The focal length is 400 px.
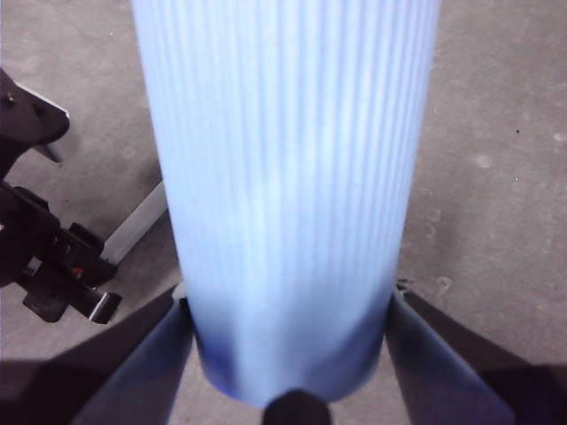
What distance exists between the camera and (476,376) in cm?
7.9

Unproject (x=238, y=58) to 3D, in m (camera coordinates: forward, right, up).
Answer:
(0.068, -0.009, 0.026)

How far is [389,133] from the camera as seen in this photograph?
0.08 m

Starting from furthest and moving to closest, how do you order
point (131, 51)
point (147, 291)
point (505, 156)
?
point (131, 51), point (505, 156), point (147, 291)

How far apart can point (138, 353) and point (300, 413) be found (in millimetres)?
41

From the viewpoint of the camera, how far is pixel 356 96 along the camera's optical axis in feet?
0.24

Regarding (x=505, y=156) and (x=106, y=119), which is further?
(x=106, y=119)

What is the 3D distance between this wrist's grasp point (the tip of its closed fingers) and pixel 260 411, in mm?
183

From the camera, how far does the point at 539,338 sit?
30.0 cm

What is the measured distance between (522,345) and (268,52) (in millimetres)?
316

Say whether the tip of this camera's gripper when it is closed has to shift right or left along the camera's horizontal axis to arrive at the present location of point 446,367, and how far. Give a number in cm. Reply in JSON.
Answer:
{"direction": "right", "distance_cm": 3.5}

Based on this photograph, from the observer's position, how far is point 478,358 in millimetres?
84

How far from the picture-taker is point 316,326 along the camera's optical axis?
0.10 metres

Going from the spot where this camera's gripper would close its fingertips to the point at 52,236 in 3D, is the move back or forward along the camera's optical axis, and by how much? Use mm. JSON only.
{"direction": "forward", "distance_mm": 123}

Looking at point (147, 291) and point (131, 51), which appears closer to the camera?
point (147, 291)

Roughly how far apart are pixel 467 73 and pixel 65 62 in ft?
1.50

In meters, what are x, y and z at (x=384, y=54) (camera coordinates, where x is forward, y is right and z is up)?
(0.071, 0.017, 0.028)

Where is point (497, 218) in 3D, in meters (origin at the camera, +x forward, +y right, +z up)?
(0.354, 0.183, -0.006)

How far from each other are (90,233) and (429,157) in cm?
30.7

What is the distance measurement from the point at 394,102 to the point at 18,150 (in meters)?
0.21

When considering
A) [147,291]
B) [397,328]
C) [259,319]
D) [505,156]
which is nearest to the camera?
[259,319]

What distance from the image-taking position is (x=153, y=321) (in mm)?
97

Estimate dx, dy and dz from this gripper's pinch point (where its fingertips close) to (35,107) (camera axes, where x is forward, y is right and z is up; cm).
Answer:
(9.0, -14.2, 8.4)

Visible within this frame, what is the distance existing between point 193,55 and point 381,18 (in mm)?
33

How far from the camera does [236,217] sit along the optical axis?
3.24 inches

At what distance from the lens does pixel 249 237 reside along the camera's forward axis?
0.275 ft
